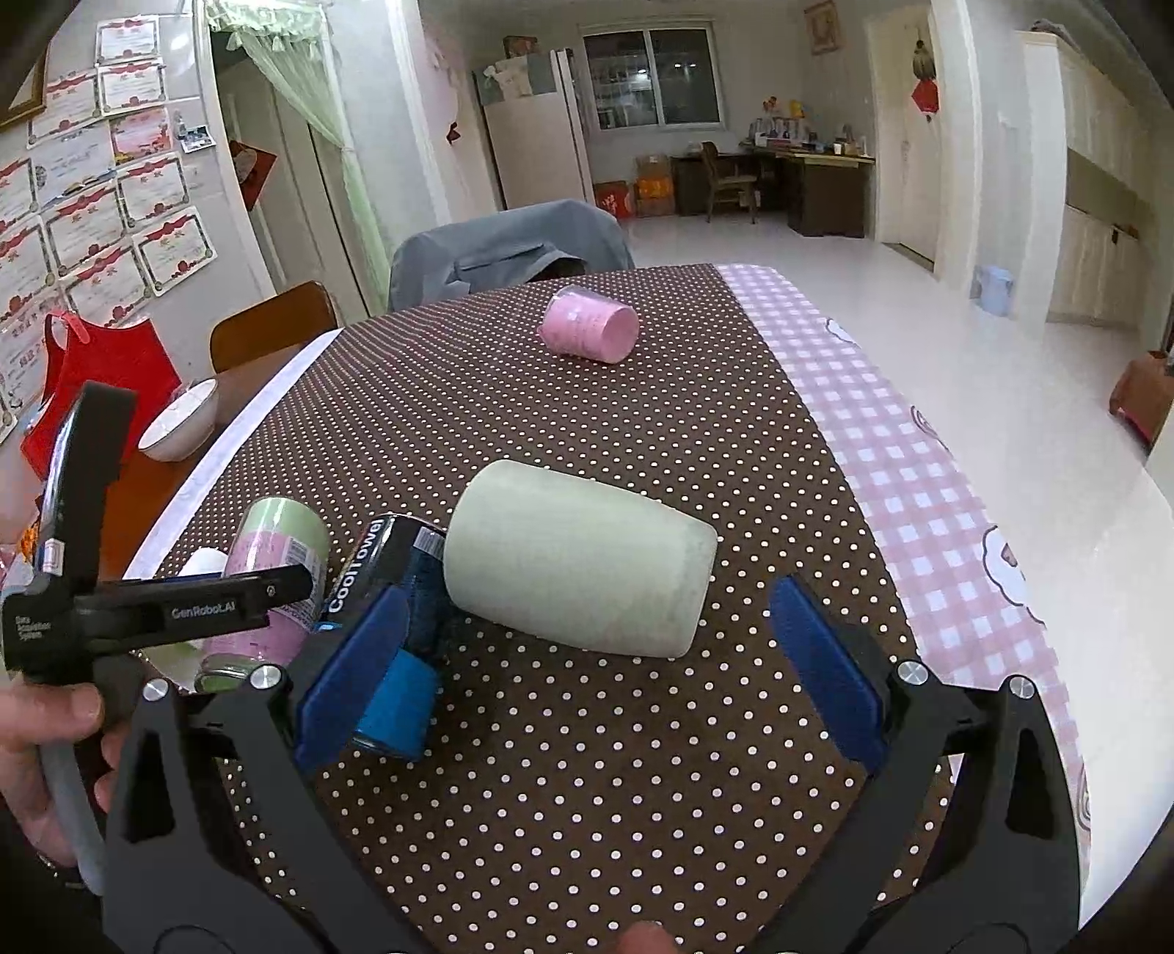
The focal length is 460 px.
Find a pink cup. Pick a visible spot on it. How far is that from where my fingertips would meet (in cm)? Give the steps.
Where the fingertips would meet: at (592, 579), depth ~ 12.9 cm
Pink cup: at (593, 326), depth ~ 37.9 cm
Forward = object depth - fingertip depth = 37.9 - 12.9 = 25.0 cm
Right of the fingertips ~ 0.3 cm
Down from the fingertips ~ -14.7 cm
Straight-line distance = sqrt(forward**2 + right**2 + down**2) = sqrt(25.0**2 + 0.3**2 + (-14.7)**2) = 29.0 cm
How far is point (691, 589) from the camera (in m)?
0.16
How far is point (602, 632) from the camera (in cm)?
17.4
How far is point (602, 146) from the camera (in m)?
3.90
